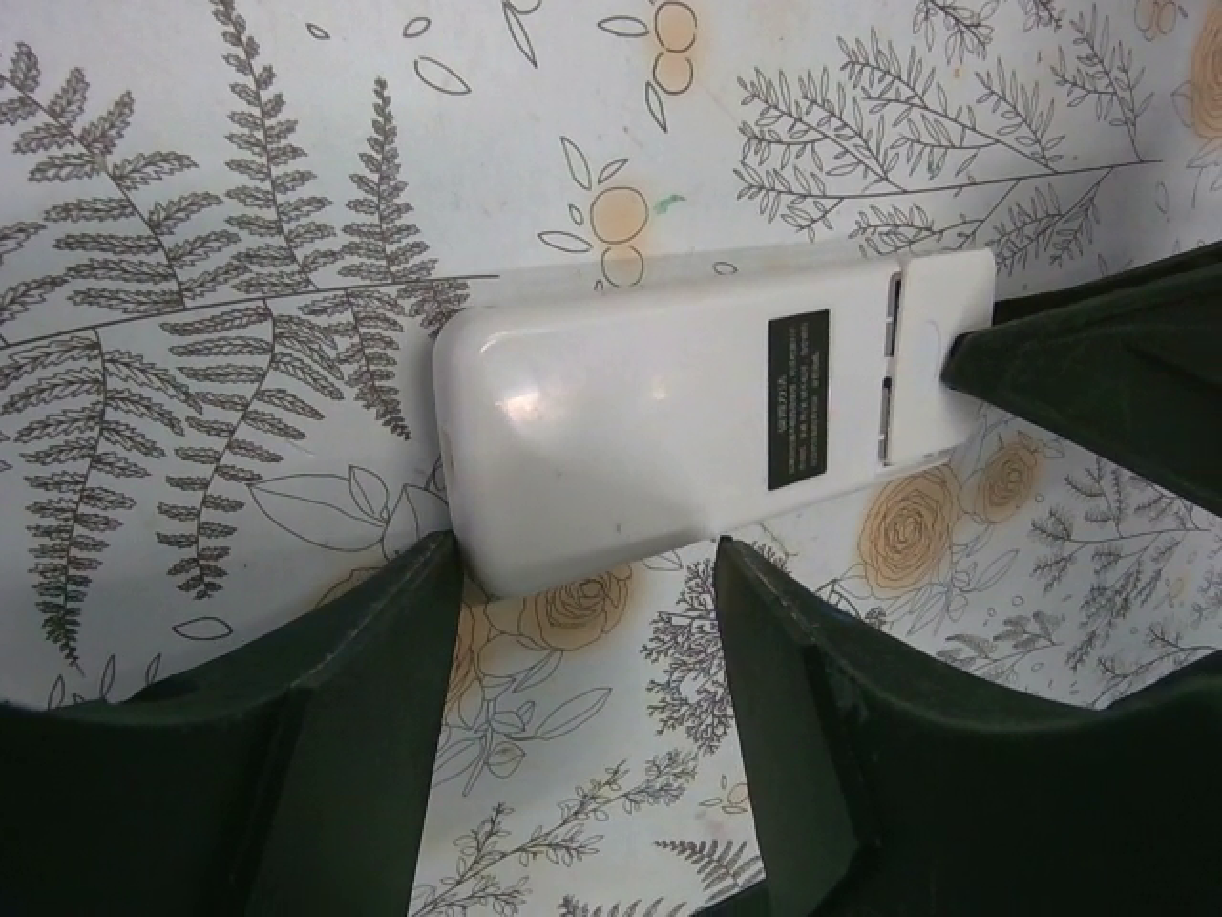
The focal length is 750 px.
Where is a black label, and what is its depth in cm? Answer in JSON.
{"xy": [795, 335], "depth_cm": 15.3}
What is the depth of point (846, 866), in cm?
7.4
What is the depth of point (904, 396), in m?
0.173
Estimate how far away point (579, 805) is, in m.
0.187
